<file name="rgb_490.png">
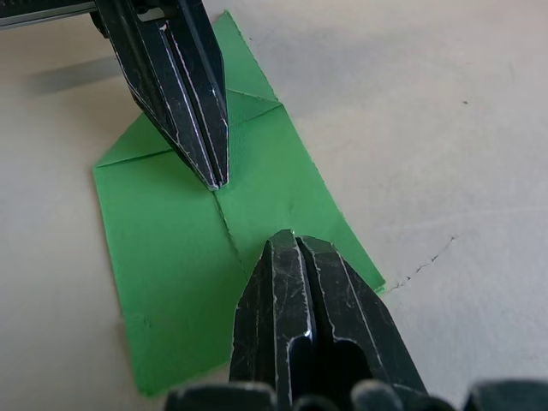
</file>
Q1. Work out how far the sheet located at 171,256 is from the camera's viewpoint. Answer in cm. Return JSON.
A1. {"estimate_cm": 10.5}

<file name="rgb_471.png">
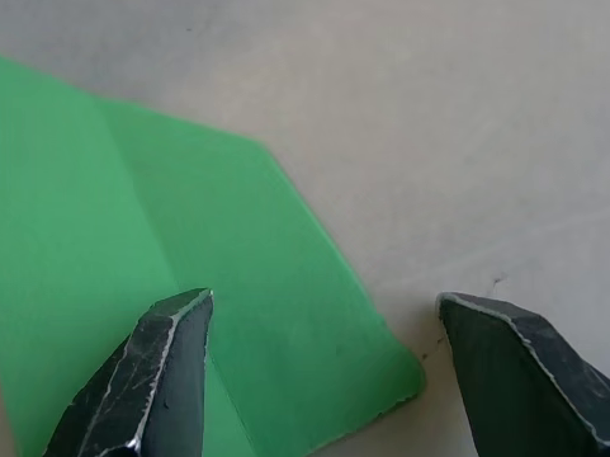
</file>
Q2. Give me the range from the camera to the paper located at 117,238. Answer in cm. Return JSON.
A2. {"estimate_cm": 12.0}

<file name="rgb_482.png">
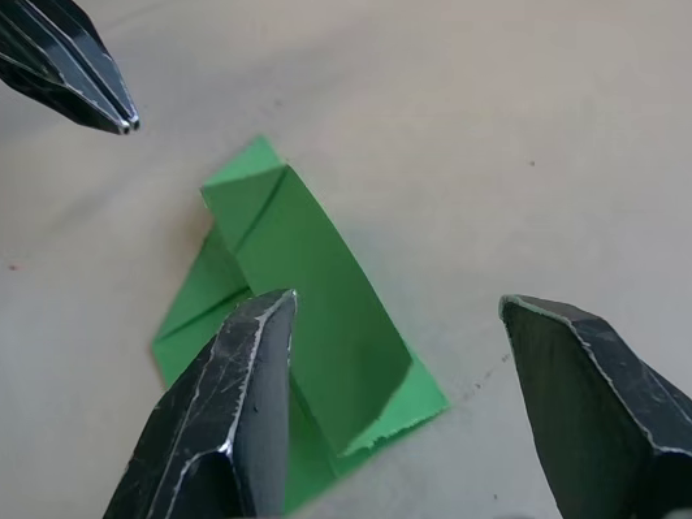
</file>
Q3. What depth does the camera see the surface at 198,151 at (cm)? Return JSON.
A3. {"estimate_cm": 21.4}

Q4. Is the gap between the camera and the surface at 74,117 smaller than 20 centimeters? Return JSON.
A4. {"estimate": true}

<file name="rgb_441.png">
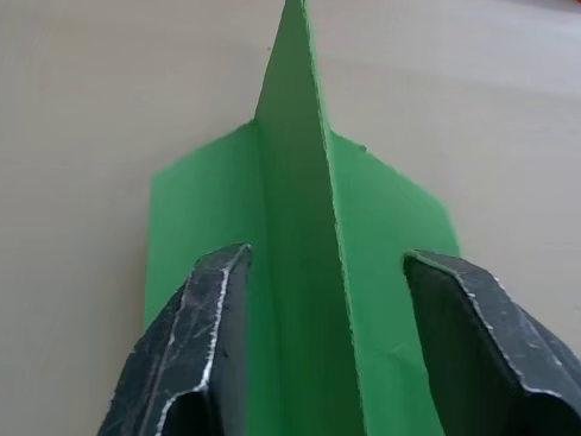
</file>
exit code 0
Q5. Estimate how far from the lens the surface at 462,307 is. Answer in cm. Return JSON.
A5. {"estimate_cm": 7.0}

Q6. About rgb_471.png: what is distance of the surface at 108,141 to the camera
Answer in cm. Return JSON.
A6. {"estimate_cm": 13.7}

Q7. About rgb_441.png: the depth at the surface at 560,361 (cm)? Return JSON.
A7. {"estimate_cm": 6.1}

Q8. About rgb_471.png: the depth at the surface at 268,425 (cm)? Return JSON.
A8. {"estimate_cm": 10.0}

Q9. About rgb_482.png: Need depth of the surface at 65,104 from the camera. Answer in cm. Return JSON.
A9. {"estimate_cm": 15.2}

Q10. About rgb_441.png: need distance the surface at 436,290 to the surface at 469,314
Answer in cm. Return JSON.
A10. {"estimate_cm": 1.1}

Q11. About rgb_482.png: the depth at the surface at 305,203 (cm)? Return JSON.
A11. {"estimate_cm": 15.9}

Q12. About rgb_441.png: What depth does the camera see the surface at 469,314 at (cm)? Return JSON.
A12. {"estimate_cm": 6.8}

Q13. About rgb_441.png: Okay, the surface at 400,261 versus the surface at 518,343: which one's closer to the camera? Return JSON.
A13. {"estimate": "surface at 518,343"}

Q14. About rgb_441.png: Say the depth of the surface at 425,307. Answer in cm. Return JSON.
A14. {"estimate_cm": 8.4}

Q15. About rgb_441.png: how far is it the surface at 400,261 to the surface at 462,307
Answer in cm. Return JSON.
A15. {"estimate_cm": 5.2}

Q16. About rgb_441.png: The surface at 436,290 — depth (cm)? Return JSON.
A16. {"estimate_cm": 7.9}

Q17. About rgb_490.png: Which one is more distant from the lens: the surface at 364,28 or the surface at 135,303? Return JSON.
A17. {"estimate": "surface at 364,28"}

